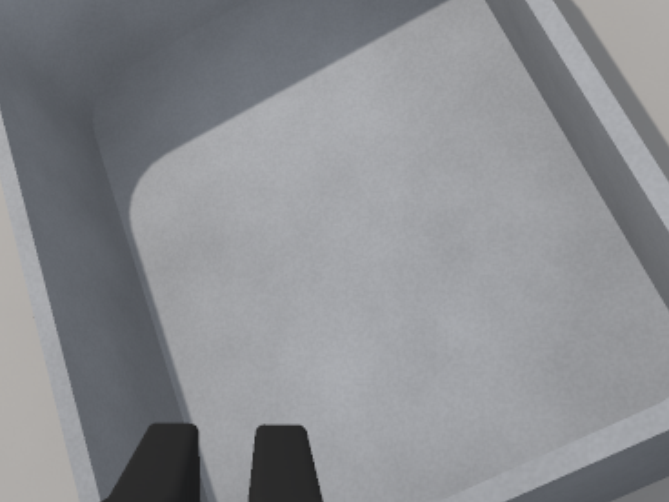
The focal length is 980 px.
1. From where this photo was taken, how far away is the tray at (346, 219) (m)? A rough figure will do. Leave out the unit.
0.21
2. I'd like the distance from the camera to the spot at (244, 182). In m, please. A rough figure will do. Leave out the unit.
0.22
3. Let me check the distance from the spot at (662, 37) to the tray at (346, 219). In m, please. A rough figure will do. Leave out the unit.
0.08
